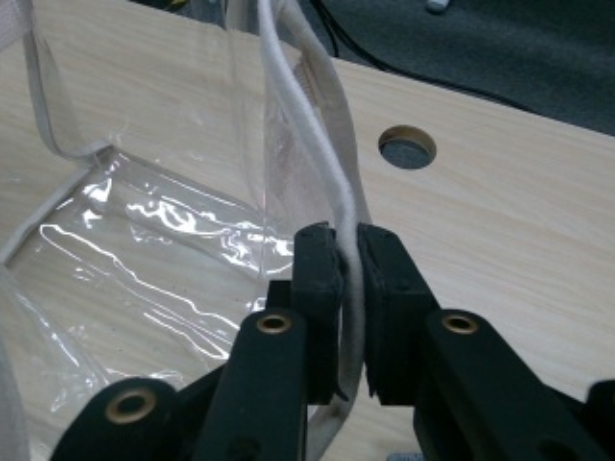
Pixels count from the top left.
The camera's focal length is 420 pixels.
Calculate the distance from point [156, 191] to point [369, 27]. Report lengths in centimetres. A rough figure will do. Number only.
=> 136
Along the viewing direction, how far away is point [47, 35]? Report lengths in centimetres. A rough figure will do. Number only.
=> 43
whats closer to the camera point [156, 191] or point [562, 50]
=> point [156, 191]
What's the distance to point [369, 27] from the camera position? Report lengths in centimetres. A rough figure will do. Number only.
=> 146
